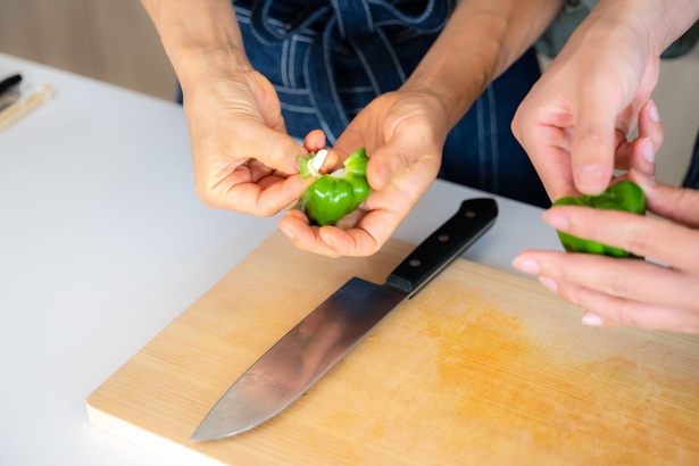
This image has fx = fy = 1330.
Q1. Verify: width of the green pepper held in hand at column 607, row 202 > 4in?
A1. no

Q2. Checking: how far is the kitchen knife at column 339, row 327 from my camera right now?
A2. 36.8in

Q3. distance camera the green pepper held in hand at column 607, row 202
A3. 34.4in

